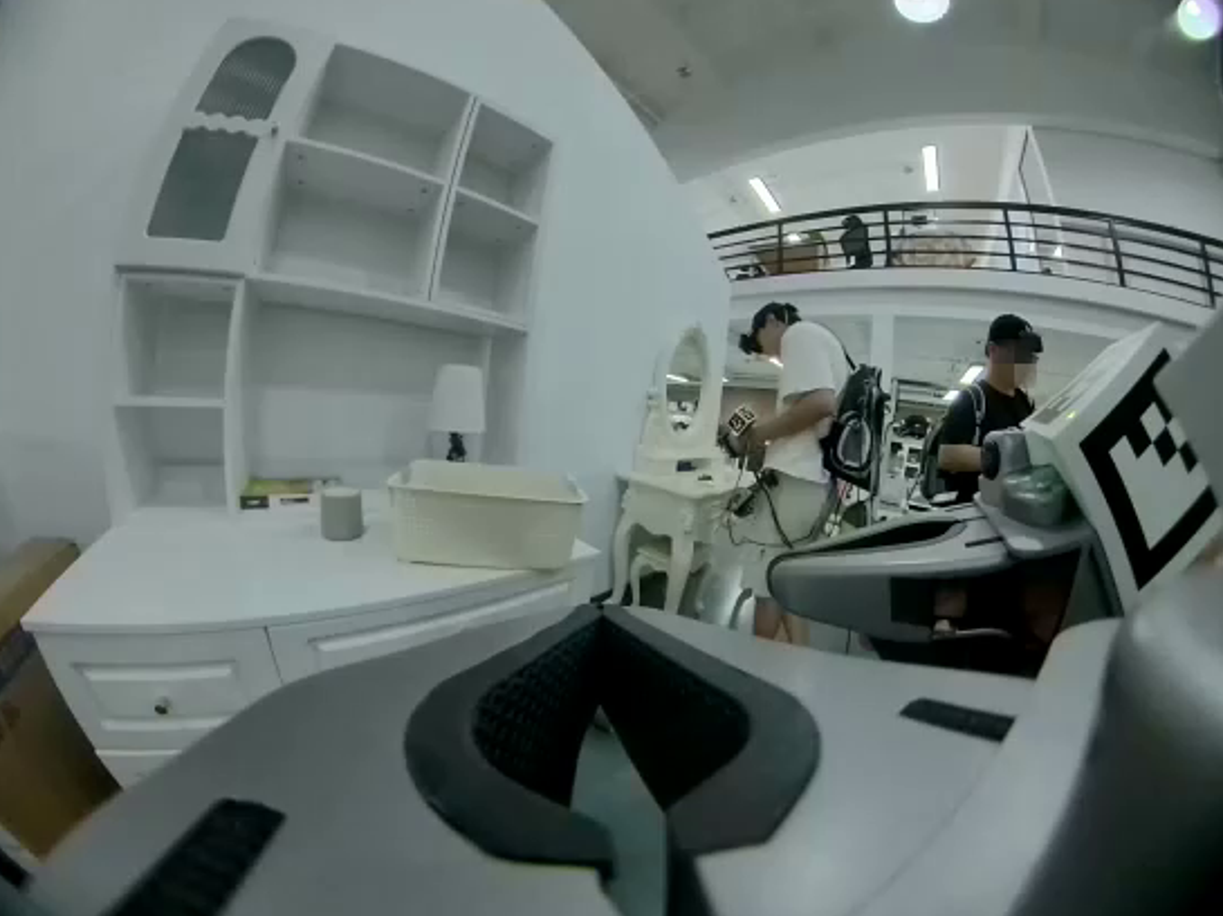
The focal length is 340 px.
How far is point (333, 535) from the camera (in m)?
0.558
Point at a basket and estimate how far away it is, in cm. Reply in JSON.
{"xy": [456, 513], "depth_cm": 54.8}
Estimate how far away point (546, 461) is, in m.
1.332
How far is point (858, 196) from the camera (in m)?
3.318
